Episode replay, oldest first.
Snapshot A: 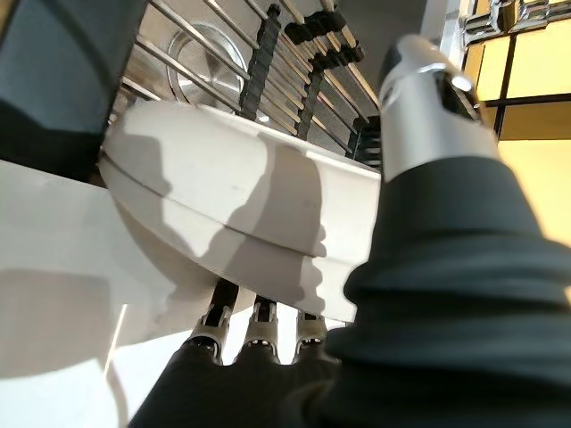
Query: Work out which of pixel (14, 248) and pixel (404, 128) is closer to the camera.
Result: pixel (404, 128)
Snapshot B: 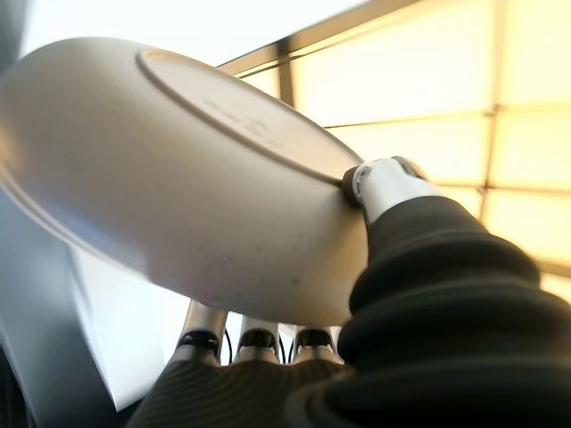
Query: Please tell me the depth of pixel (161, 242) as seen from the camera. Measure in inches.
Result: 3.4
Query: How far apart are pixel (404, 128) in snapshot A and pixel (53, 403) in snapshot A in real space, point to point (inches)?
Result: 6.7
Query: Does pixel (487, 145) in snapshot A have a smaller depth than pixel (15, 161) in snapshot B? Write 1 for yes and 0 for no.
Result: 1
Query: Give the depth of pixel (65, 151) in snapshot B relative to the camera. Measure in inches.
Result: 3.3
